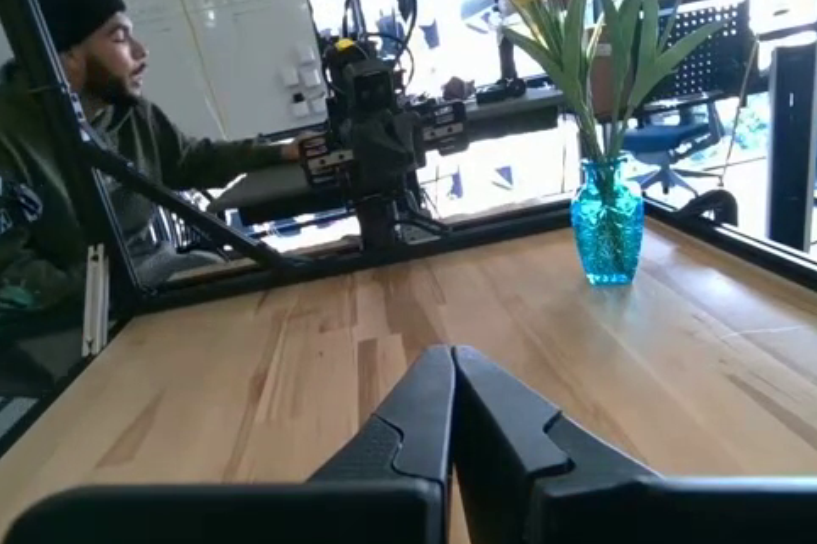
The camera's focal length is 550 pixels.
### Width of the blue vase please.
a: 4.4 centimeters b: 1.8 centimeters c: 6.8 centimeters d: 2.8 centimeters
c

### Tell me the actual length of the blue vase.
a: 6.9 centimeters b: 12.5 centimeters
b

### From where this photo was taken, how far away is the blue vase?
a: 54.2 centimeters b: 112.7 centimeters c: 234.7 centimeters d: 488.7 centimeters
a

